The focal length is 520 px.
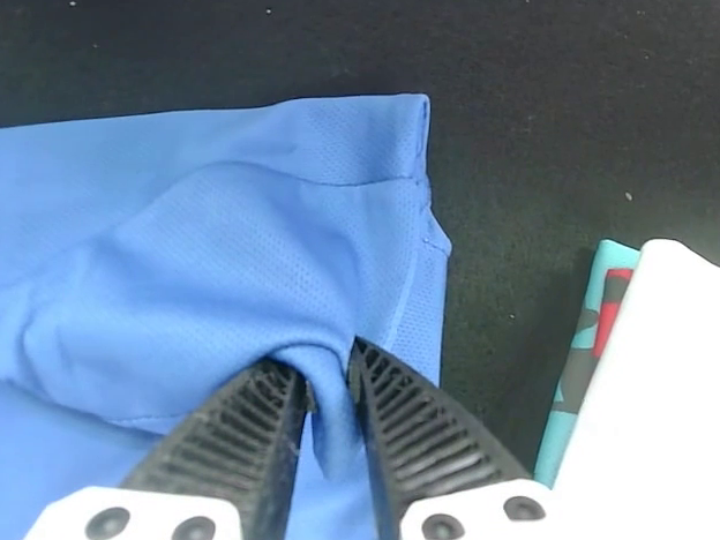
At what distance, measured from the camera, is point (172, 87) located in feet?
0.595

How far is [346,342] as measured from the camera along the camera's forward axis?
0.127 meters

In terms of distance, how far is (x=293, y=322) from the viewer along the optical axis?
0.399ft

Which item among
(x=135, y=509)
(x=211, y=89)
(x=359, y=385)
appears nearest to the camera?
(x=135, y=509)

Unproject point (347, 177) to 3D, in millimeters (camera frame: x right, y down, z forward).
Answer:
(-4, -28, 157)

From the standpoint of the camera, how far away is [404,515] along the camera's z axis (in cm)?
7.9

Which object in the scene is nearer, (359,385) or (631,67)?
(359,385)

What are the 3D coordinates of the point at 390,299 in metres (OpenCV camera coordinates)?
(0.009, 0.008, 0.148)

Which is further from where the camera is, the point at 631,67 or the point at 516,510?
the point at 631,67

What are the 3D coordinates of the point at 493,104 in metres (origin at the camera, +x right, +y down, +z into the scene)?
(0.048, -0.060, 0.191)

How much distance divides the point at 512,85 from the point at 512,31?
0.021 m

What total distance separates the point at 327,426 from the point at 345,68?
4.99 inches

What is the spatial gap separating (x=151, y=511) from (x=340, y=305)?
0.215 feet

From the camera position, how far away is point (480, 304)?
18.3 centimetres

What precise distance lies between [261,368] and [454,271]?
3.53 inches

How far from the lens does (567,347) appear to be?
18.3 centimetres

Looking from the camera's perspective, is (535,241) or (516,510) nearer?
(516,510)

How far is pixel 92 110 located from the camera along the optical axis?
179 millimetres

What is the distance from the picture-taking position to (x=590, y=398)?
14.9cm

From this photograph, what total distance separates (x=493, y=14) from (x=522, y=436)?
0.498 ft

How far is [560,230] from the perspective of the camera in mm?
188

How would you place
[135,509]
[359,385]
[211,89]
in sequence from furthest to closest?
[211,89]
[359,385]
[135,509]

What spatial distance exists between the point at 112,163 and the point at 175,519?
11.5cm
